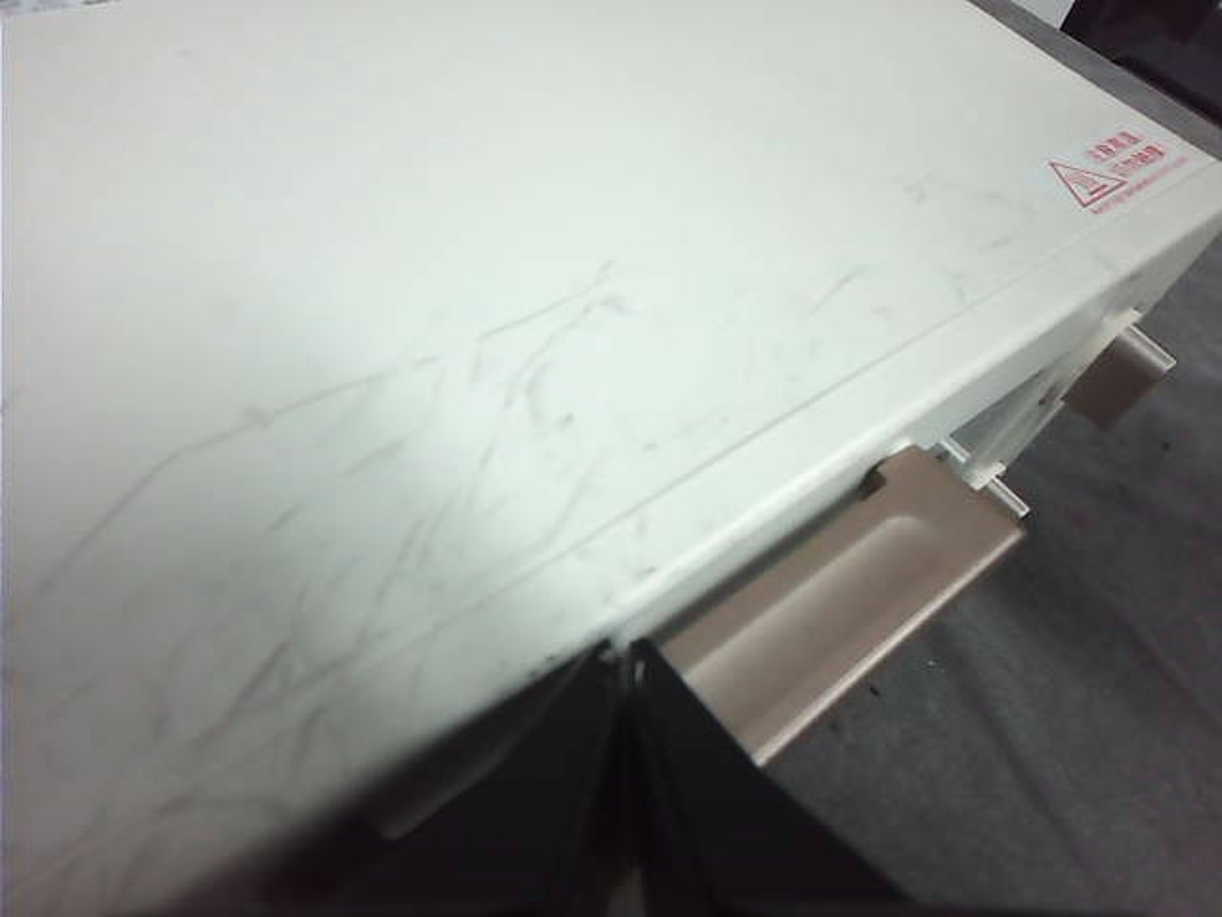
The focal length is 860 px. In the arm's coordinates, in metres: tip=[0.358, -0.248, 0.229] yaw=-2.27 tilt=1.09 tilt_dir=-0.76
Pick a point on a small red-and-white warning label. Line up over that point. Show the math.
Small red-and-white warning label: pixel (1117, 176)
Going straight down, the gripper lands at: (632, 668)
Error right in the image ≈ 0.124 m
Error up in the image ≈ 0.143 m
Image right, in the arm's axes = (cos(yaw), sin(yaw)) = (cos(-2.27), sin(-2.27)) = (-0.644, -0.765)
Image up, in the arm's axes = (-sin(yaw), cos(yaw)) = (0.765, -0.644)
Move = error right * image right + error up * image up = 0.124 * (-0.644, -0.765) + 0.143 * (0.765, -0.644) = (0.030, -0.187) m
Target = tip + move = (0.358, -0.248) + (0.030, -0.187) = (0.388, -0.435) m
Distance to move = sqrt(0.030^2 + (-0.187)^2) = 0.189 m
Lined up before the move (within 0.02 m)? 0.189 >= 0.02, so no
